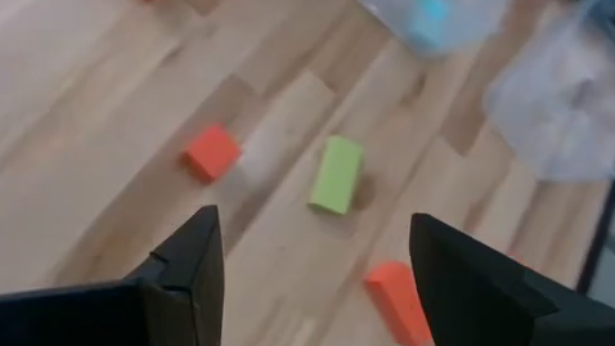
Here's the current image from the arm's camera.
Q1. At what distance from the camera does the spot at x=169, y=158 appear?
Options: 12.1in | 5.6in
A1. 12.1in

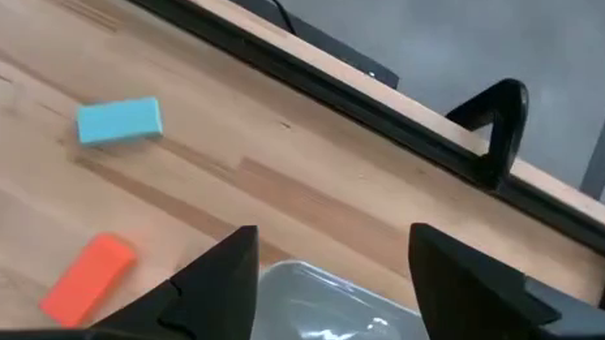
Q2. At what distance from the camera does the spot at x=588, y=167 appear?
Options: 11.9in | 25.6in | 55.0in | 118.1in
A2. 55.0in

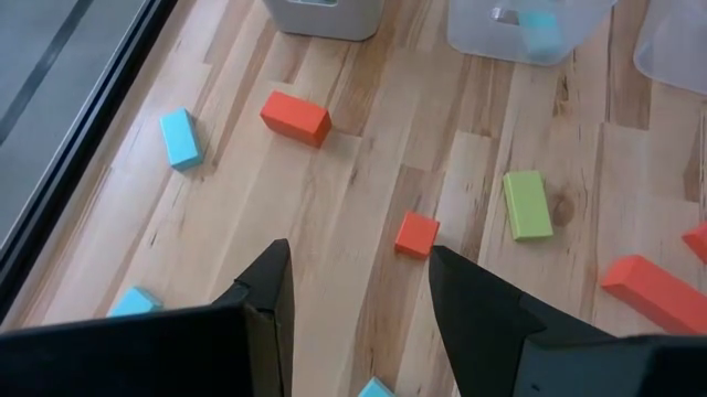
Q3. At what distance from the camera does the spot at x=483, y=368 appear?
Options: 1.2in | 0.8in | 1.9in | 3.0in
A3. 3.0in

